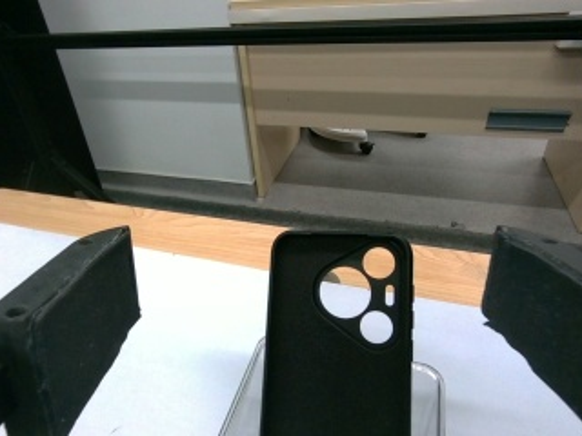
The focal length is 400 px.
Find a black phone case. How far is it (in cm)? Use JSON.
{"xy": [337, 376], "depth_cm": 21.1}
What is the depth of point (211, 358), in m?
0.306
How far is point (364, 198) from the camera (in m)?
1.609
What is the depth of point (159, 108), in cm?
154.6
